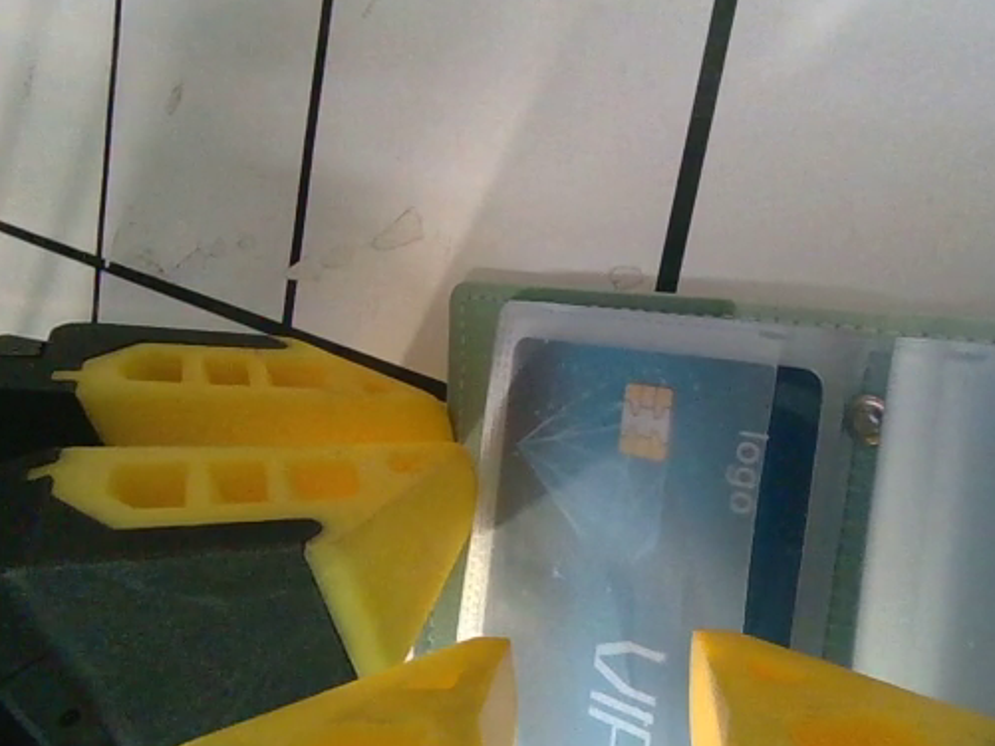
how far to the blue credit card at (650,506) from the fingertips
roughly 31 mm
